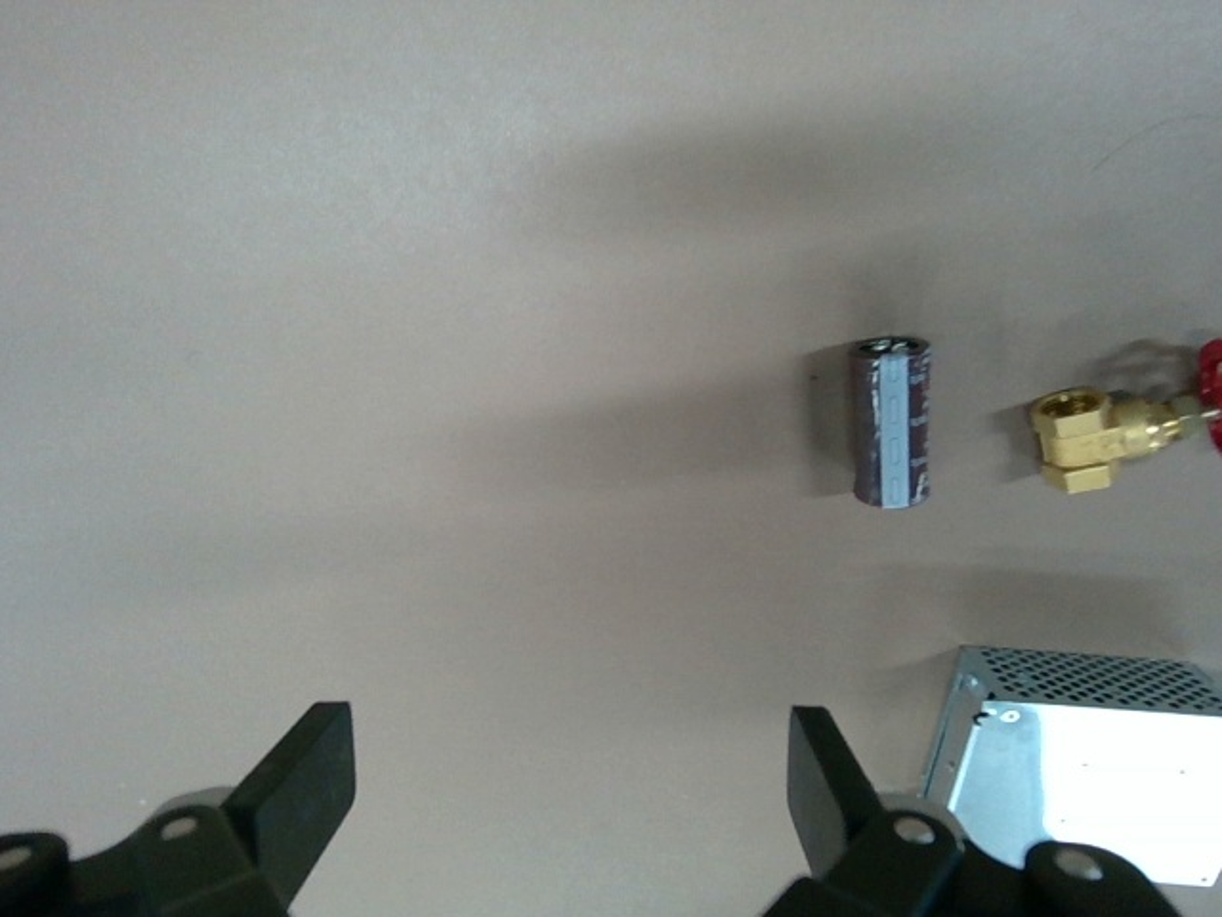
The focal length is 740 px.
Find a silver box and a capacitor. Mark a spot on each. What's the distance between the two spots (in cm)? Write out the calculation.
Silver box: pixel (1058, 746), depth ≈ 31.4 cm
Capacitor: pixel (888, 367), depth ≈ 26.6 cm
Gap across the image ≈ 18.0 cm
Depth gap = 31.4 − 26.6 = 4.8 cm
Straight-line distance = √(gap across the image² + depth gap²) = √(18.0² + 4.8²) = 18.6 cm
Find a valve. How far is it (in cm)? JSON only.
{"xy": [1089, 428], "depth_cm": 27.7}
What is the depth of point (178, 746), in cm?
38.1
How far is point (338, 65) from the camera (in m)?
0.262
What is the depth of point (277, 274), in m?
0.290
